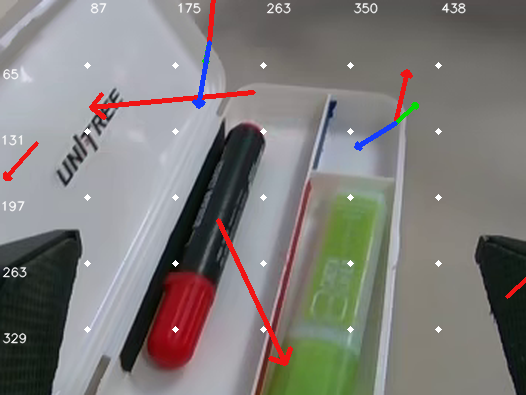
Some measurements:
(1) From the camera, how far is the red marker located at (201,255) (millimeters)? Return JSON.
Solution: {"estimate_mm": 222}
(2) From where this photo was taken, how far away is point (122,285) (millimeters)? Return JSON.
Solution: {"estimate_mm": 215}
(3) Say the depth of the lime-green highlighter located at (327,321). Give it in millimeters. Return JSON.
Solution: {"estimate_mm": 203}
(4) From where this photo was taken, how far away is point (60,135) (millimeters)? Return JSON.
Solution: {"estimate_mm": 208}
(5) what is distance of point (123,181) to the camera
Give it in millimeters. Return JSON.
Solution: {"estimate_mm": 232}
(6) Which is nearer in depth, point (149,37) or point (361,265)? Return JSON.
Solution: {"estimate": "point (361,265)"}
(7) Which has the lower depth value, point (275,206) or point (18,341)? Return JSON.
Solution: {"estimate": "point (18,341)"}
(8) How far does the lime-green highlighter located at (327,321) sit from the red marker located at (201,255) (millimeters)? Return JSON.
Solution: {"estimate_mm": 54}
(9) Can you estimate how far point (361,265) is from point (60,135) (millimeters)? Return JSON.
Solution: {"estimate_mm": 121}
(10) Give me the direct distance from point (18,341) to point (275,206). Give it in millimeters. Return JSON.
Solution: {"estimate_mm": 191}
